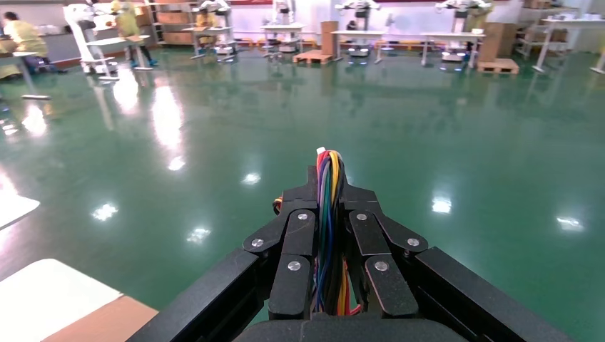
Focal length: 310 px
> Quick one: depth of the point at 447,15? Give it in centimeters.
591.9
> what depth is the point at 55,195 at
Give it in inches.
93.0
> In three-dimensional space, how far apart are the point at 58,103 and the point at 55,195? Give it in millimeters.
2570
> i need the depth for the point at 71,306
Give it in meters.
0.811
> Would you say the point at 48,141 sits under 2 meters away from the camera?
No.
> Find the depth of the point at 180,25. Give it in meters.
6.682
